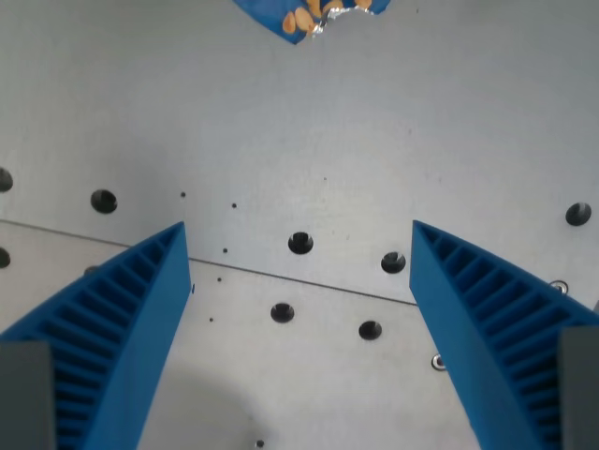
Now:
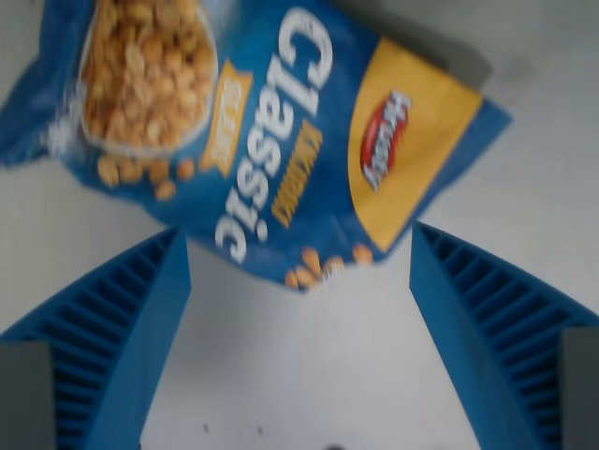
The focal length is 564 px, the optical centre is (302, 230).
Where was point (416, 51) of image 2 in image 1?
out of view
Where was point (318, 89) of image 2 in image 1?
out of view
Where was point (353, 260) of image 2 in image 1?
[352, 5]
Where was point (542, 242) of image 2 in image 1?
[527, 38]
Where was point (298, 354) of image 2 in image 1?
[282, 130]
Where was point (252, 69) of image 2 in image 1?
out of view
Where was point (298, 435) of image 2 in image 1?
[270, 219]
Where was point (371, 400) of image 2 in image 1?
[343, 191]
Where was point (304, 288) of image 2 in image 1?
[300, 37]
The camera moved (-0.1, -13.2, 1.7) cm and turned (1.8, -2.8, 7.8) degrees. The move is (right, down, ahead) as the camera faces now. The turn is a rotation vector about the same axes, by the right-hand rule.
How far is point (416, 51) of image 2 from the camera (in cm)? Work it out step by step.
Match in image 1: out of view, so can't triangulate
Depth by eye ≈ 29.0 cm
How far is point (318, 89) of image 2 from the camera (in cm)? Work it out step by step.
Match in image 1: out of view, so can't triangulate
Depth by eye ≈ 27.6 cm
